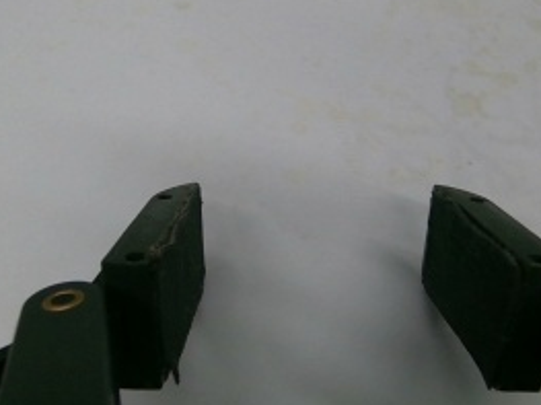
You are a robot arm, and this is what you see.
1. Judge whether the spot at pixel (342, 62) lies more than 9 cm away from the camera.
Yes.
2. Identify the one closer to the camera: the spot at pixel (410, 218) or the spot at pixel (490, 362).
The spot at pixel (490, 362).
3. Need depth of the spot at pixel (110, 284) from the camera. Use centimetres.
6.8 cm.
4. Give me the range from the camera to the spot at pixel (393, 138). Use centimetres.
13.5 cm.
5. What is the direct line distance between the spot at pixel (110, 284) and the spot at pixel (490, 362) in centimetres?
6.2 cm.
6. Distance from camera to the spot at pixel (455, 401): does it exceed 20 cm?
No.
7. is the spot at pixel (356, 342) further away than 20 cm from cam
No.
